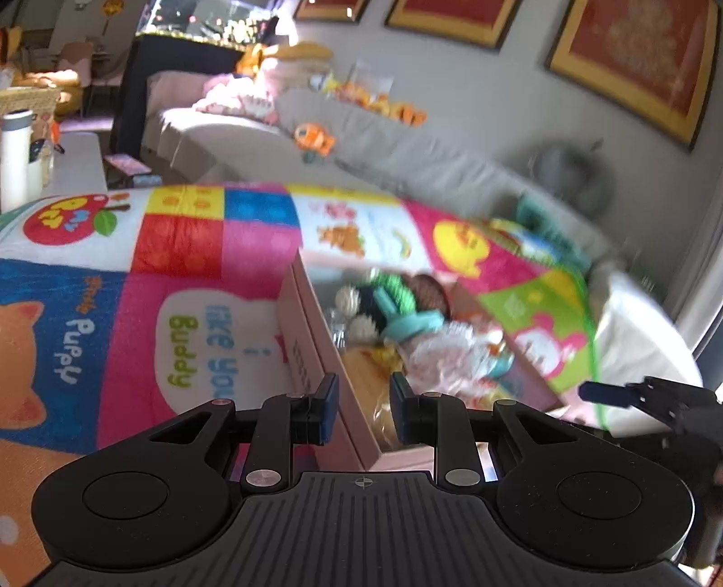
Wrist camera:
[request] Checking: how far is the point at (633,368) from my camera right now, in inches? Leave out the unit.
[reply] 15.0
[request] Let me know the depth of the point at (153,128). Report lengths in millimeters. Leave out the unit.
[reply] 1403
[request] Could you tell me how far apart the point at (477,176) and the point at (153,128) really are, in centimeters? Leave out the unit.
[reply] 164.3
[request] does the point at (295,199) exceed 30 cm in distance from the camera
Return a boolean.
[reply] True
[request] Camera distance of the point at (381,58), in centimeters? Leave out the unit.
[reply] 146.8
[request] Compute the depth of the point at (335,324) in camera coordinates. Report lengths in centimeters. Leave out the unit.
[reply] 23.1
